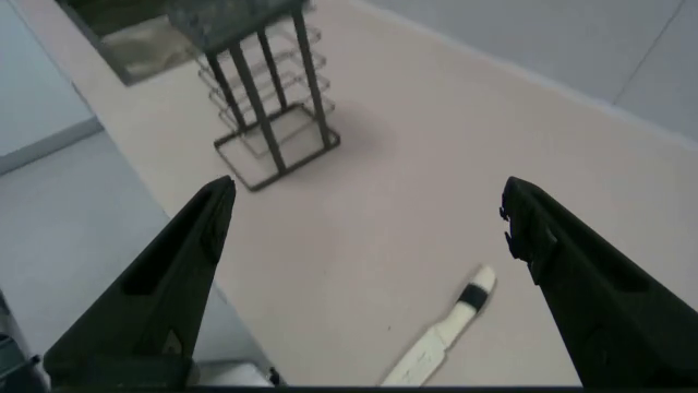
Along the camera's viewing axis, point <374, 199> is 45 centimetres out.
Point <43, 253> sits 137 centimetres from the camera.
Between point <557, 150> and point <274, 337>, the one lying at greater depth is point <557, 150>.
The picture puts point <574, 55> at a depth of 55 centimetres.
